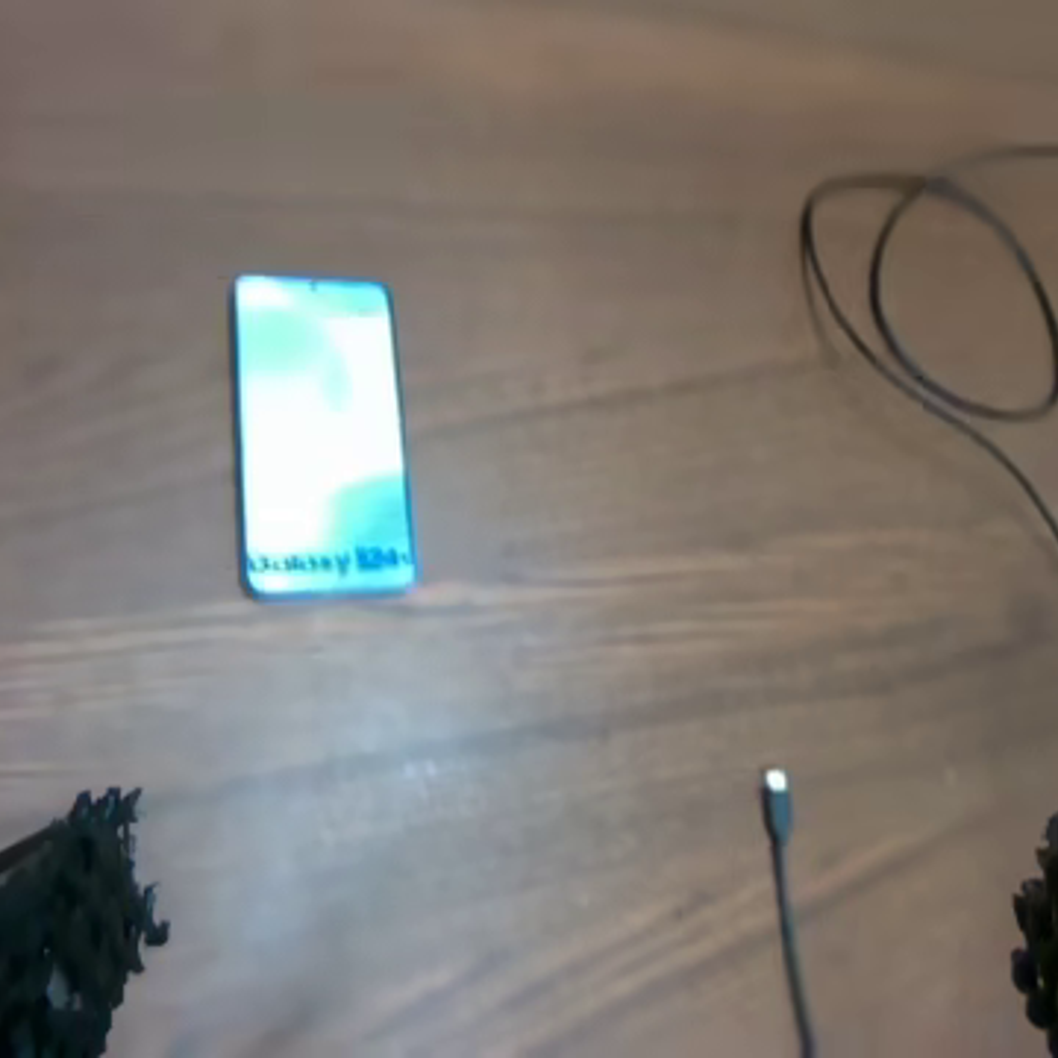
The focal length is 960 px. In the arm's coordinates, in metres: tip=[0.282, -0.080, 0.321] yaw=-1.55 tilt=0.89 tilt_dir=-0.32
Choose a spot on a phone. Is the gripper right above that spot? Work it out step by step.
Phone: pixel (330, 542)
Where the gripper would land: (275, 883)
Offset right in the image ≈ 0.004 m
Offset up in the image ≈ 0.143 m
Image right, in the arm's axes = (cos(yaw), sin(yaw)) = (cos(-1.55), sin(-1.55)) = (0.021, -1.000)
Image up, in the arm's axes = (-sin(yaw), cos(yaw)) = (1.000, 0.021)
Move = offset right × image right + offset up × image up = 0.004 × (0.021, -1.000) + 0.143 × (1.000, 0.021) = (0.143, -0.001) m
New position = tip + move = (0.282, -0.080) + (0.143, -0.001) = (0.425, -0.081) m
Length of the move = √(0.143² + (-0.001)²) = 0.143 m
Lined up (within 0.02 m)? 0.143 ≥ 0.02, so no
